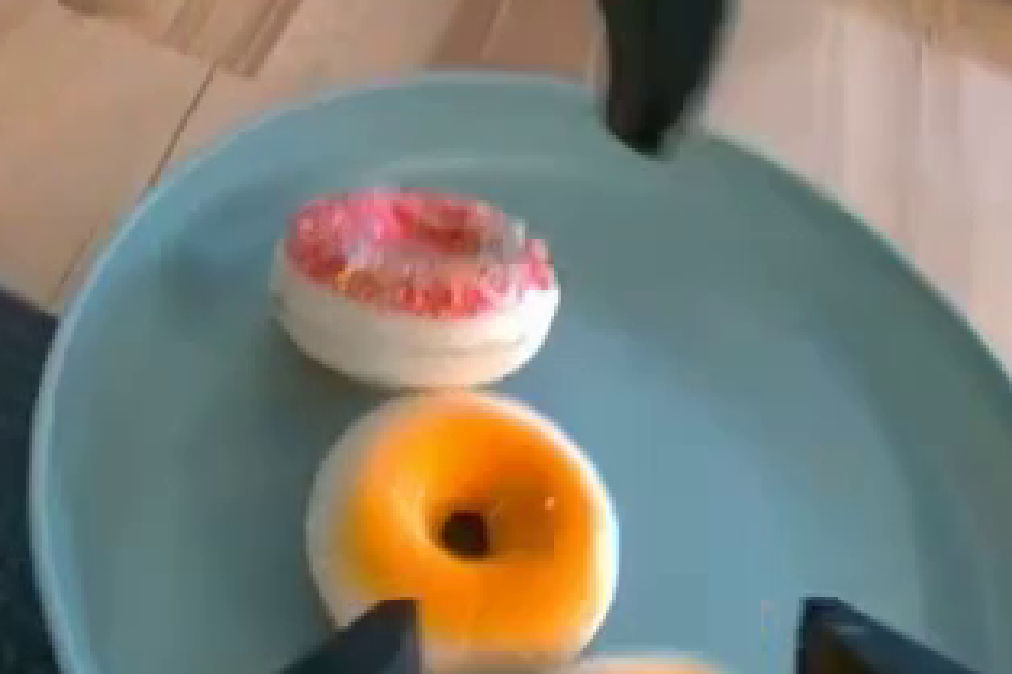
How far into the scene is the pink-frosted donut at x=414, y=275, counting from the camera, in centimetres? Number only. 16.8
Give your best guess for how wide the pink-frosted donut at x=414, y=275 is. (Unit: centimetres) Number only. 4.6
